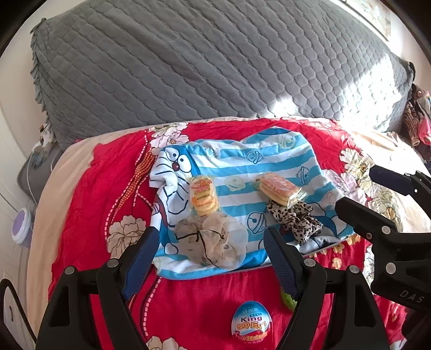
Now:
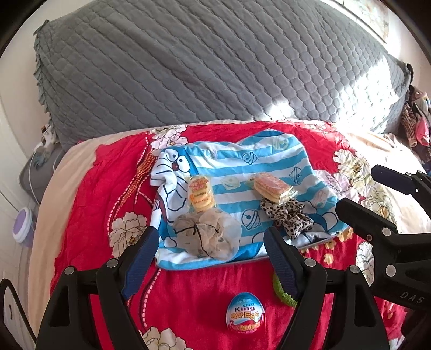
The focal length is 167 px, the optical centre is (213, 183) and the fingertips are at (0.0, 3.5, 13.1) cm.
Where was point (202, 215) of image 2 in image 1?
[206, 220]
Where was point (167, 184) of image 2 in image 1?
[167, 185]
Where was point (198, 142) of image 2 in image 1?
[200, 140]
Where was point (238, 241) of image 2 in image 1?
[245, 248]
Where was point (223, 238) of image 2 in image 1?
[229, 245]
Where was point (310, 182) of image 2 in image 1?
[318, 183]
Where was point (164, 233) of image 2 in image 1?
[164, 239]
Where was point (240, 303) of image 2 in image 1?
[247, 313]
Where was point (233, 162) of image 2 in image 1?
[238, 161]
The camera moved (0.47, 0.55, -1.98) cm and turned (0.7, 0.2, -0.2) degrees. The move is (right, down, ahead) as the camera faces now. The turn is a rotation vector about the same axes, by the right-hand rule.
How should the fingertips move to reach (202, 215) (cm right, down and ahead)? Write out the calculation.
In image 1: (206, 220)
Lens distortion: small
With the camera's turn undone = (206, 220) rotated by (-0.7, -0.2, 0.2) degrees = (205, 222)
Parallax in y = 222 - 215 = 7 px, too small to triangulate
Estimated depth: about 24.2 cm
Right of the camera = (x - centre x) * depth / focal length = (202 - 213) * 24.2 / 167 = -1.6 cm
Down from the camera = (y - centre y) * depth / focal length = (215 - 183) * 24.2 / 167 = 4.6 cm
From the fingertips = (right, down, depth) - fingertips = (-1.6, 4.6, 24.2) - (0.0, 3.5, 13.1) = (-1.6, 1.1, 11.1) cm
Between the fingers? no
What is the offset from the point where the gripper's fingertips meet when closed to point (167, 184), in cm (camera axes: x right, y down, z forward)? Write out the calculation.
In image 1: (167, 185)
Lens distortion: small
With the camera's turn undone = (167, 185) rotated by (-0.7, -0.2, 0.2) degrees = (166, 187)
Parallax in y = 187 - 184 = 3 px, too small to triangulate
Estimated depth: about 27.9 cm
Right of the camera: about -7.9 cm
Down from the camera: about 0.0 cm
From the fingertips = (right, down, depth) - fingertips = (-7.9, 0.0, 27.9) - (0.0, 3.5, 13.1) = (-7.9, -3.5, 14.8) cm
Between the fingers? no
